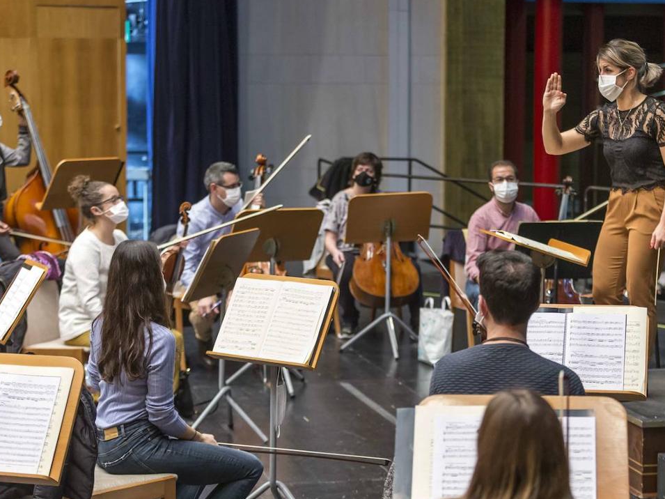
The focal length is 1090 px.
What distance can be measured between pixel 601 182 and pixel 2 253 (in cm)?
698

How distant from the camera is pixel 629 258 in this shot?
4.08 meters

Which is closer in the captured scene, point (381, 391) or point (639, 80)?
point (639, 80)

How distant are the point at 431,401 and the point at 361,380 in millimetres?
3372

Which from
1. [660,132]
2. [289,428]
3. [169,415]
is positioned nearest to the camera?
[169,415]

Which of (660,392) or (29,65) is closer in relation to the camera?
(660,392)

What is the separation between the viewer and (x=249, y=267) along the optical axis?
564 centimetres

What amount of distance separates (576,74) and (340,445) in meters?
9.59

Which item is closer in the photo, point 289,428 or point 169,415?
point 169,415

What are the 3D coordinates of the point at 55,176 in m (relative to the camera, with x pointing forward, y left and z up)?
(5.86, 1.48, 0.39)

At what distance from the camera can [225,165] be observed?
19.1ft

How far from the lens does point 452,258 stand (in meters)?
6.15

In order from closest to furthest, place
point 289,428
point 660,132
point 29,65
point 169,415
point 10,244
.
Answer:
point 169,415, point 660,132, point 289,428, point 10,244, point 29,65

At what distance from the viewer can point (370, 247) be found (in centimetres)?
629

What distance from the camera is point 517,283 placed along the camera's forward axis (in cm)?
264

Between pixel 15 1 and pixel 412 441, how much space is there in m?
7.68

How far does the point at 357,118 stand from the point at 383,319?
363 centimetres

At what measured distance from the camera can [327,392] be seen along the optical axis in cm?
553

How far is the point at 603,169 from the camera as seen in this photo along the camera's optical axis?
11.3 m

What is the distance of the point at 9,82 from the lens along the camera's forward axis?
6292 mm

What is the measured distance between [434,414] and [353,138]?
7.30 metres

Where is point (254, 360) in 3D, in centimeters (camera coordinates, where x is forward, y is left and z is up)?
(350, 25, -36)

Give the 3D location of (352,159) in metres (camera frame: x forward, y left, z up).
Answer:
(7.17, -0.13, 0.59)
